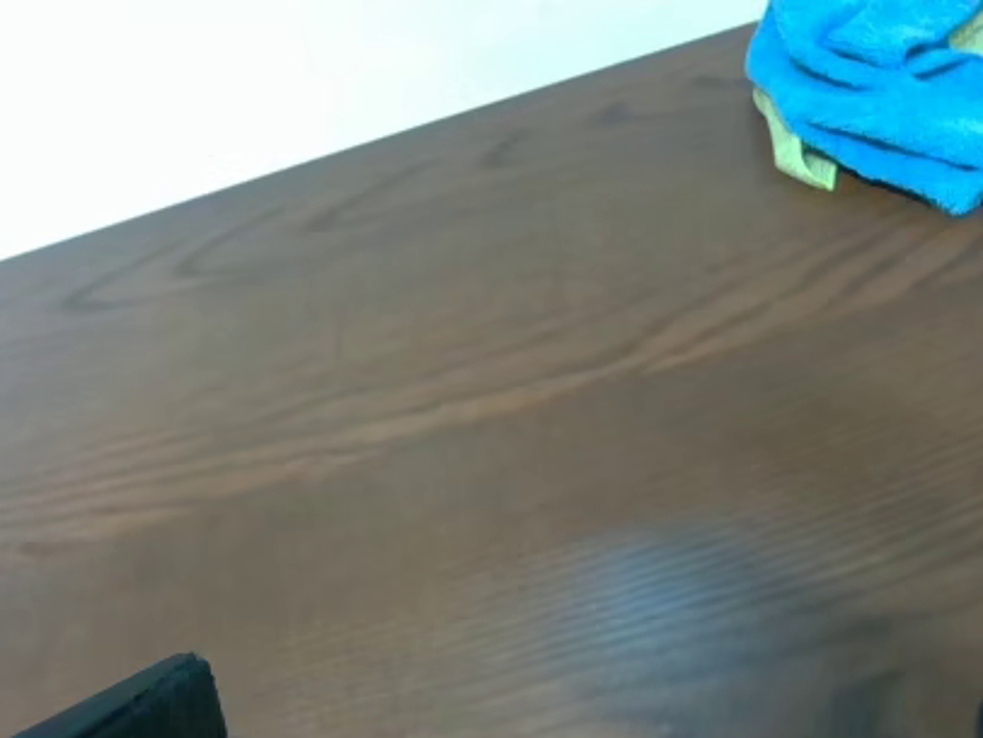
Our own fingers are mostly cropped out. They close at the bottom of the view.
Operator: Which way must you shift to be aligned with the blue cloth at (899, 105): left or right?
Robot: right
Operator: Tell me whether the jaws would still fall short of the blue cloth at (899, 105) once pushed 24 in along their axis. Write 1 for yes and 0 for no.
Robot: 0
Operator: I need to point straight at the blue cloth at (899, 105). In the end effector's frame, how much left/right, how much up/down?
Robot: right by 6.6 in and up by 2.2 in
